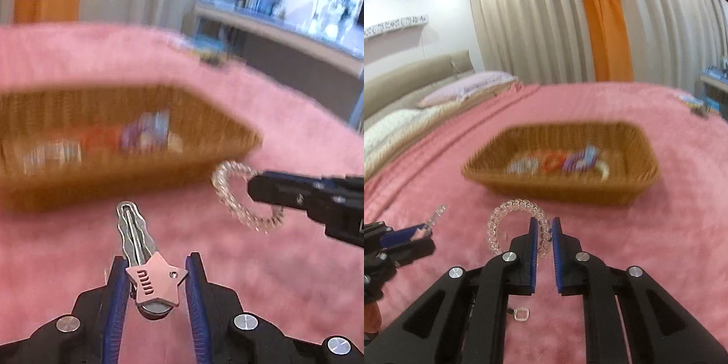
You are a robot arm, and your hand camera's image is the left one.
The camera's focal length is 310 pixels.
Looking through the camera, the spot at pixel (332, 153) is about 52.0 centimeters away.
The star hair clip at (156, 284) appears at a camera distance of 11.0 centimeters.
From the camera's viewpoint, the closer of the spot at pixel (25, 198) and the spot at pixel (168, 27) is the spot at pixel (25, 198).
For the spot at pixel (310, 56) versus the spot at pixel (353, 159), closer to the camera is the spot at pixel (353, 159).
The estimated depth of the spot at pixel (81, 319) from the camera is 8.1 centimeters.
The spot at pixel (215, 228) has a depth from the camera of 28.2 centimeters.
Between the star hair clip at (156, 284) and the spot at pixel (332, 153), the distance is 50.9 centimeters.
